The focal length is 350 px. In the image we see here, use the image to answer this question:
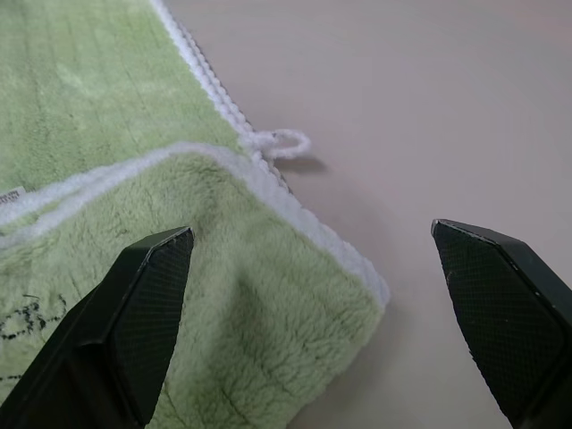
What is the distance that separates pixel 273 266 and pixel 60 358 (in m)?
0.077

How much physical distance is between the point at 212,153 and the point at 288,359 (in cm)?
8.4

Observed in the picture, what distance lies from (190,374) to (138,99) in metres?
0.155

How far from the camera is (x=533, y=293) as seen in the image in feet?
0.208

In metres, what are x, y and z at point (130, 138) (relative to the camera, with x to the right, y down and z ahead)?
(-0.075, -0.038, 0.175)

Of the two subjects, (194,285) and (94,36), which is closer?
(194,285)

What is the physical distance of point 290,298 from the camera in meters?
0.117

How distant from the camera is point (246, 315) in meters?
0.115

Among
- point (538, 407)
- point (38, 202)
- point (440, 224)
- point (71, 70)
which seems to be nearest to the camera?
point (538, 407)

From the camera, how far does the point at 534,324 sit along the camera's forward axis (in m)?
0.063

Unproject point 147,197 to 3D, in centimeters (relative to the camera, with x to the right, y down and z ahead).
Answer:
(-5.0, -0.6, 13.3)

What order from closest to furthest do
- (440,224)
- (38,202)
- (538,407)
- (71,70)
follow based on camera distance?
(538,407) → (440,224) → (38,202) → (71,70)

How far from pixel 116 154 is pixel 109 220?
5.2 centimetres

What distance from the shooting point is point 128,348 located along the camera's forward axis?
6.2 cm

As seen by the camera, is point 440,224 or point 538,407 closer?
point 538,407

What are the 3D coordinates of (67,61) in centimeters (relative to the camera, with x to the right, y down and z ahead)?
(-13.4, -9.6, 21.9)

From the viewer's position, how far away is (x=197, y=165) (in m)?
0.139

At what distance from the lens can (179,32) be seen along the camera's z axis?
259 millimetres

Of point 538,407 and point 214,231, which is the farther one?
point 214,231

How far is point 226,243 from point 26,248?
6.8 centimetres

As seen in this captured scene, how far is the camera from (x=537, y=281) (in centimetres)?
6.5

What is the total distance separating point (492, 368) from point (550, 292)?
0.071ft

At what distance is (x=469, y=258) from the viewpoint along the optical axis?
0.273 feet
